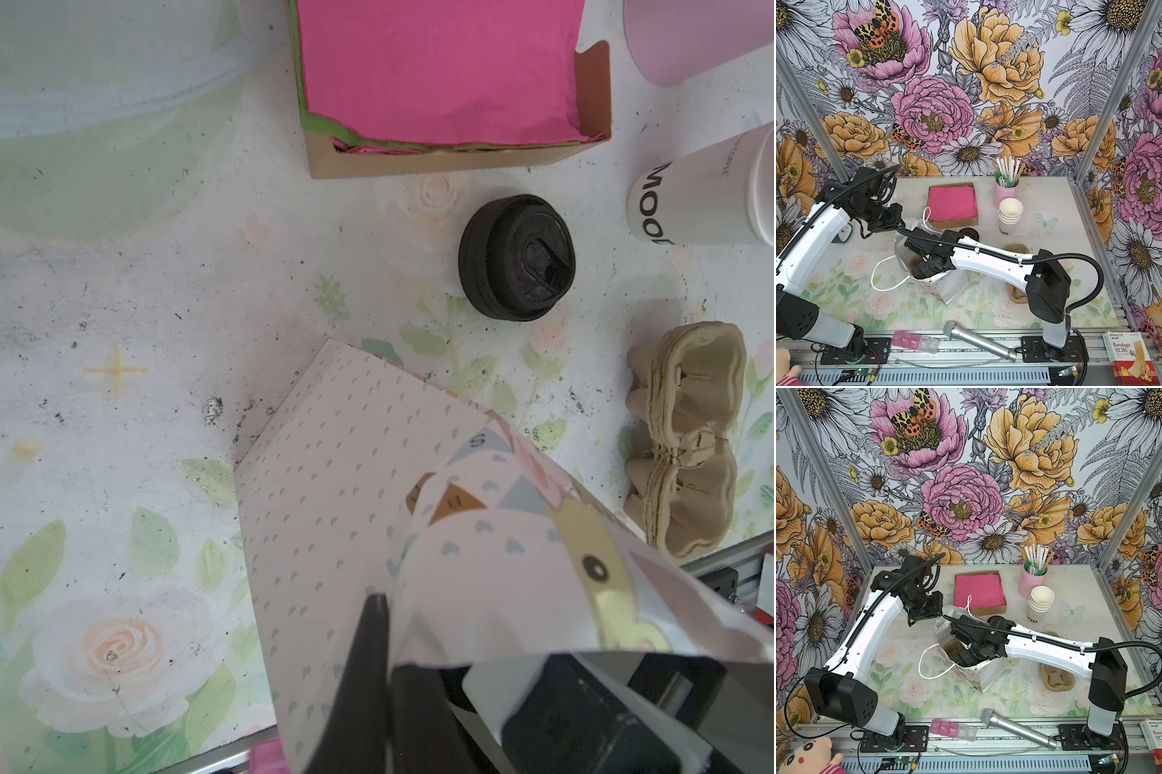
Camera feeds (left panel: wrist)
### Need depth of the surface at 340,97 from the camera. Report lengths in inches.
9.0

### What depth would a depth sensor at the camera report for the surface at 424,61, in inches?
10.2

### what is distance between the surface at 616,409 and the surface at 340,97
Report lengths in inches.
14.5

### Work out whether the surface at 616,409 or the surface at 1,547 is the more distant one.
surface at 616,409

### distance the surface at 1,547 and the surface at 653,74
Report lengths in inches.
23.1

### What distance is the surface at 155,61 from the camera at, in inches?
9.6

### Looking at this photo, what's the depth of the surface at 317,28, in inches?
8.6

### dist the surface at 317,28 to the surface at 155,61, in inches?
3.9

